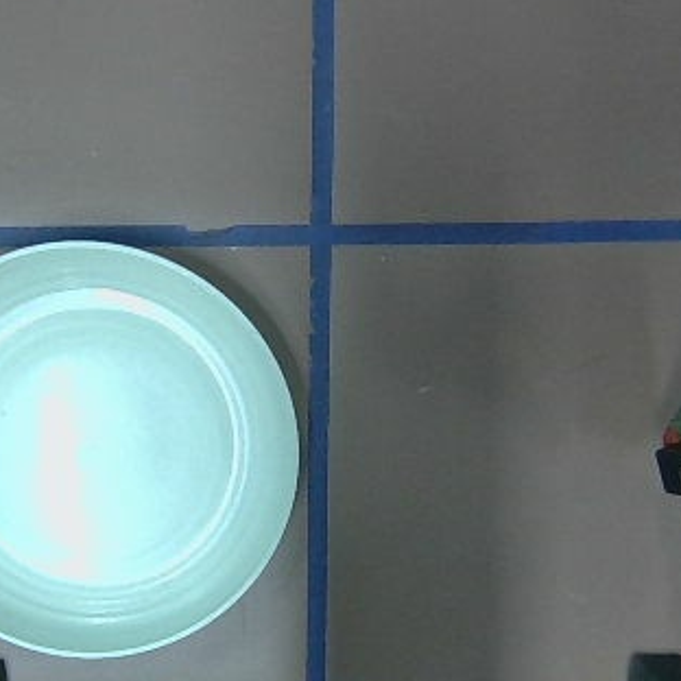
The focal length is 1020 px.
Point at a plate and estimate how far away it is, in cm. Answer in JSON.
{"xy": [86, 424], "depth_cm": 49.3}
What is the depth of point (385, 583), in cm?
51.3
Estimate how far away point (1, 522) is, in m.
0.501
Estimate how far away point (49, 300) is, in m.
0.478
